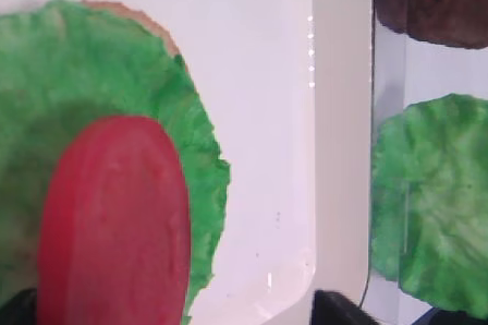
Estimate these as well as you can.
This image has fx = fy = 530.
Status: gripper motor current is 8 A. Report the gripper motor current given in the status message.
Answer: The gripper motor current is 8 A.
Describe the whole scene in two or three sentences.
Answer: A red slice that looks like tomato is in front of a green, ruffled lettuce-like piece, with a tan edge showing beneath the green, over a white tray. On the right, past the tray's rim, are another green lettuce-like piece and part of a brown item. Dark gripper tips are visible along the bottom edge.
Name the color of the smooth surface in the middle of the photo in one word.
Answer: White
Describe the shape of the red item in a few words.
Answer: A rounded, elongated oval
Tell me whether the red tomato slice seen at column 113, row 278 sits left of the fingers.
Answer: yes
